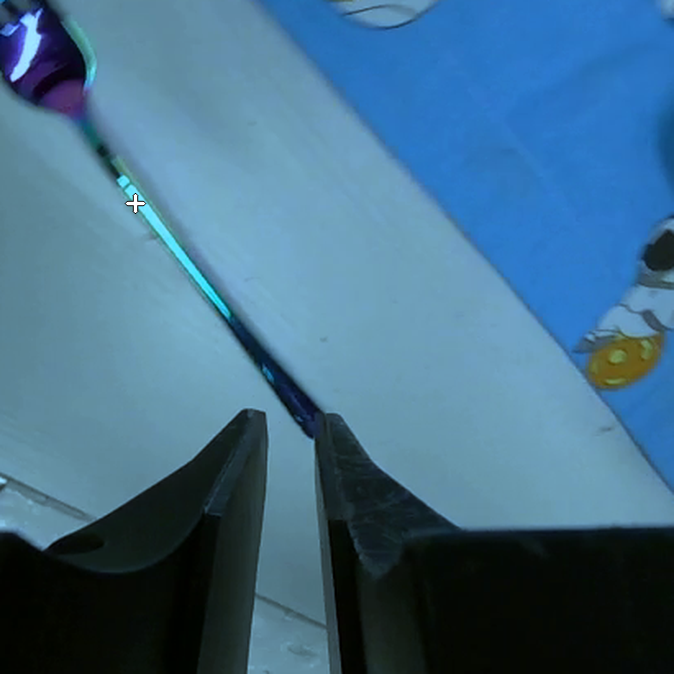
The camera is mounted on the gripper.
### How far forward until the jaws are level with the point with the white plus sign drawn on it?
Around 7.5 centimeters to go.

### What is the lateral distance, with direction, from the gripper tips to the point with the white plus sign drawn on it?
About 4.7 centimeters left, I think.

